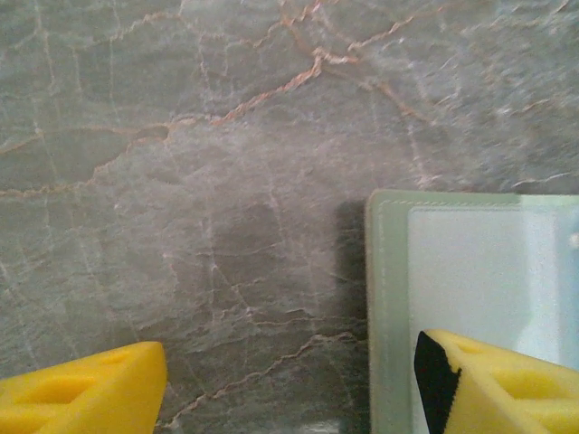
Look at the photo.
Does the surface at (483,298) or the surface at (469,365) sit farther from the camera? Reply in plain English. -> The surface at (483,298) is further away.
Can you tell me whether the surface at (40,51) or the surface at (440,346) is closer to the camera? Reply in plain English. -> Closer: the surface at (440,346)
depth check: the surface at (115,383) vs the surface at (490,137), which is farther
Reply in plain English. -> The surface at (490,137) is farther.
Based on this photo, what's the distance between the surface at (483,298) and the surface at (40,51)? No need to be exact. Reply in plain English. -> 156 mm
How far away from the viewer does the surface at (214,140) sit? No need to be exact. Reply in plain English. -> That's 110 mm.
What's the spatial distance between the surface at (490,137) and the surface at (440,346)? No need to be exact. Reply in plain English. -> Around 80 mm, point to point.
